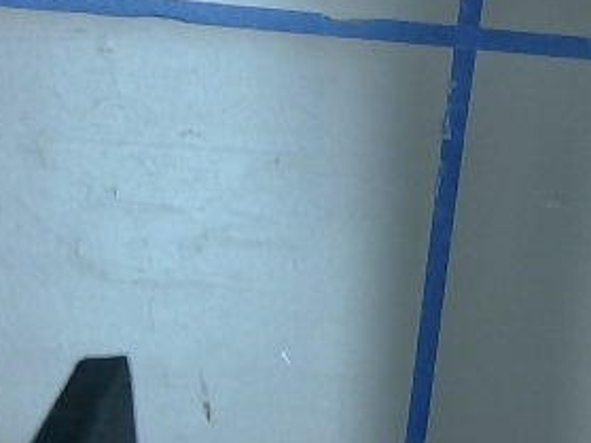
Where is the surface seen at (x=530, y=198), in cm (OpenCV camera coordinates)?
(10.6, -1.0, 44.3)

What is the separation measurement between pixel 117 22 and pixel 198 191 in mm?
83

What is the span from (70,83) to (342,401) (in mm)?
195

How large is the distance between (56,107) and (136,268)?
0.082 meters

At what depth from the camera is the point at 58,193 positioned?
0.455 m

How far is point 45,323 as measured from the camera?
477mm

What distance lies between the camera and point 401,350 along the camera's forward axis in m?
0.472

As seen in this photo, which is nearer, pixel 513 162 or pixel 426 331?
pixel 513 162

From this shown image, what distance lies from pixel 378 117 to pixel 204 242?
0.099 meters

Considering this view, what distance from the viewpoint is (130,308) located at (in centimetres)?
47.2

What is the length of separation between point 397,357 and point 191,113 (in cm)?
15.0

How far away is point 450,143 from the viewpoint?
1.432 ft

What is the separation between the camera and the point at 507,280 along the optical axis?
0.457 m

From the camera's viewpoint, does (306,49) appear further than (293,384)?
No

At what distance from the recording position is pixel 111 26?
42.7 centimetres

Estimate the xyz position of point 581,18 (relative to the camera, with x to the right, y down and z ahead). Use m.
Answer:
(0.123, -0.087, 0.414)

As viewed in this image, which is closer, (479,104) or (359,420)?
(479,104)

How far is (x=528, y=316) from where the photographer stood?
463 millimetres

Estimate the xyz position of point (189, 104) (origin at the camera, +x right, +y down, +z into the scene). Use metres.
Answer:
(-0.046, -0.051, 0.437)

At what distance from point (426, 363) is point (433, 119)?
0.390ft

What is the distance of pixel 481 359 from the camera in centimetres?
47.1
